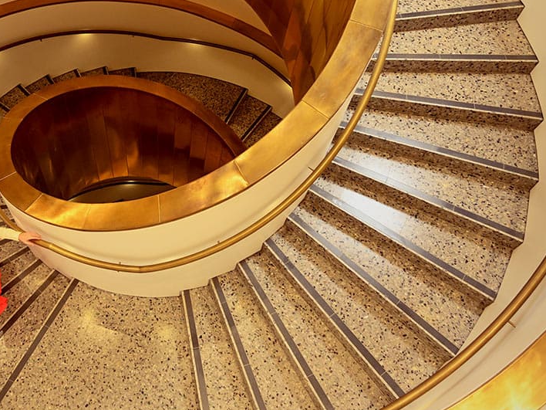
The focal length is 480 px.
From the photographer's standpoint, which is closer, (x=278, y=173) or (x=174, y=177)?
(x=278, y=173)

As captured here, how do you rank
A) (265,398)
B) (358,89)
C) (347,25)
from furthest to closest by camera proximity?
(358,89) > (265,398) > (347,25)

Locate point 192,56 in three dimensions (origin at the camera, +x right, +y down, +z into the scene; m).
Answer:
(-1.04, -1.91, 5.99)

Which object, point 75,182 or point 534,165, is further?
point 75,182

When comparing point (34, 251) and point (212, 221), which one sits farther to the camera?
point (34, 251)

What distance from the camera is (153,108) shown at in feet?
17.7

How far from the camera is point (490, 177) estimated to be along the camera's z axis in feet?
11.1

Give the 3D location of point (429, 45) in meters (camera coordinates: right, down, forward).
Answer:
(1.14, -1.19, 3.65)

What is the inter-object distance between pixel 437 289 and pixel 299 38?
2124mm

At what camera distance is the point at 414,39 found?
3696 millimetres

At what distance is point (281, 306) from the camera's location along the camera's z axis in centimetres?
323

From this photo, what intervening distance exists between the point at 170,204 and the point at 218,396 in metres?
1.24

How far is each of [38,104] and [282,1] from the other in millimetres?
2393

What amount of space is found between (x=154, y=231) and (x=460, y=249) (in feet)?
6.14

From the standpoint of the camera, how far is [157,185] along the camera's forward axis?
7.13 meters

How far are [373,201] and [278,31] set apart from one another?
6.04 ft

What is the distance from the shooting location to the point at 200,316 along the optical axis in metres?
3.33

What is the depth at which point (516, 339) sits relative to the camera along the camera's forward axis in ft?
8.14

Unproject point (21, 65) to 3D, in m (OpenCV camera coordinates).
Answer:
(-2.98, -1.65, 5.28)

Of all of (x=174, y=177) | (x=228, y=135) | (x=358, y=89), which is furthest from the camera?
(x=174, y=177)

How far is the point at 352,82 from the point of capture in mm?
2436

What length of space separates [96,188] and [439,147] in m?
4.98

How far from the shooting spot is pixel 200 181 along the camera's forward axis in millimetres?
2544
